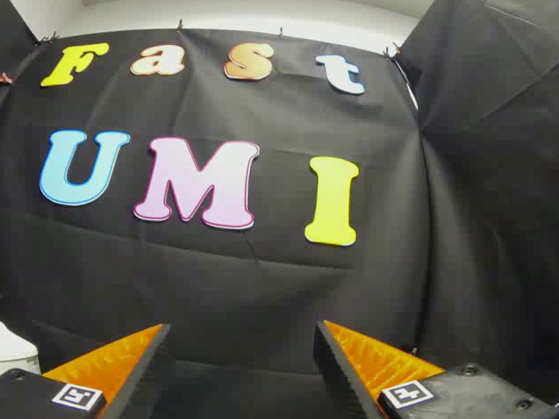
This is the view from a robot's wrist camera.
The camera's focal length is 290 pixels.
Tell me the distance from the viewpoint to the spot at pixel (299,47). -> 49.8 inches
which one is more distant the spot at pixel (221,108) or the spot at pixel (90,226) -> the spot at pixel (221,108)
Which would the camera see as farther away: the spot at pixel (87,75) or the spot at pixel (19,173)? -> the spot at pixel (87,75)
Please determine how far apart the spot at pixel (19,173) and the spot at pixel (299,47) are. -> 57.3 inches
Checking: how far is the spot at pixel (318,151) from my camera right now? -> 38.8 inches
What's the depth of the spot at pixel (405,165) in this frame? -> 39.6 inches
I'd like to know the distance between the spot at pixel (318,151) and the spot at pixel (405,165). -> 13.2 inches
